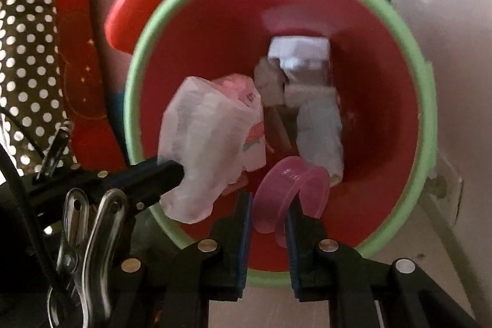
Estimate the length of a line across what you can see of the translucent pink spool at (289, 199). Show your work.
Physical span ≈ 4.2 cm
Opposite edges: (269, 232), (312, 165)
Span in pixels = sqrt((312 - 269)^2 + (232 - 165)^2) = 80 px
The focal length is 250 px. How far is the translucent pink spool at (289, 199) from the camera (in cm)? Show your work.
Distance from the camera = focal length * physical span / span in pixels = 250 * 4.2 / 80 = 13.1 cm
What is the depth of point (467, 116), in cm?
23.2
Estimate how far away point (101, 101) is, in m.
0.707
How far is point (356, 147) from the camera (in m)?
0.319
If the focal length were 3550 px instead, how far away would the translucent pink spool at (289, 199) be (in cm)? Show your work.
Distance from the camera = focal length * physical span / span in pixels = 3550 * 4.2 / 80 = 186.4 cm
